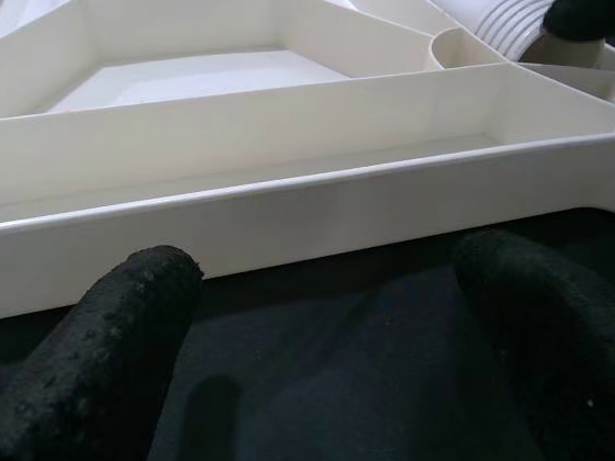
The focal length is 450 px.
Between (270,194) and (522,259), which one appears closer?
(522,259)

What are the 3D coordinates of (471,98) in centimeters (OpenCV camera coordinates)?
(7.2, -5.8, 19.4)

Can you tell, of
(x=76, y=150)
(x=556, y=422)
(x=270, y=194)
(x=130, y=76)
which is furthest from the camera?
(x=130, y=76)

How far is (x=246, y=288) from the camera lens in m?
0.154

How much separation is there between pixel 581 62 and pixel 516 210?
0.093 meters

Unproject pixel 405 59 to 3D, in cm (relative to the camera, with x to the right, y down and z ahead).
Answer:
(5.0, -8.6, 22.3)

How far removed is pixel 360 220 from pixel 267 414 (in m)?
0.063

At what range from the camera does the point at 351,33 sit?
0.240 meters

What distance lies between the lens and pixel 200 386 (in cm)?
13.0

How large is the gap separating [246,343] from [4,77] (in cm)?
16.8

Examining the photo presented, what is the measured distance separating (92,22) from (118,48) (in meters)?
0.019

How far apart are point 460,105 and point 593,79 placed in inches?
2.11

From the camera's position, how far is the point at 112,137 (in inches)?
6.63

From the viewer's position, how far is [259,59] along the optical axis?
0.267m

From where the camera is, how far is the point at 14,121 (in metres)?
0.157

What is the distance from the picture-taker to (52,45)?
0.723 ft

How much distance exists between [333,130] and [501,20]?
9.5cm

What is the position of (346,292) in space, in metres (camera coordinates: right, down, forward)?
(0.013, 0.021, 0.155)

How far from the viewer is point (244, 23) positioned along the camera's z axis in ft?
0.887

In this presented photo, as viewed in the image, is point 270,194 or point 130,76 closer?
point 270,194

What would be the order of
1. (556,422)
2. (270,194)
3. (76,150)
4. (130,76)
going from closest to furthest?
(556,422)
(270,194)
(76,150)
(130,76)

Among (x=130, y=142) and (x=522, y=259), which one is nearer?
(x=522, y=259)

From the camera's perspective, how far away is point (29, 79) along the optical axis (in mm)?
209
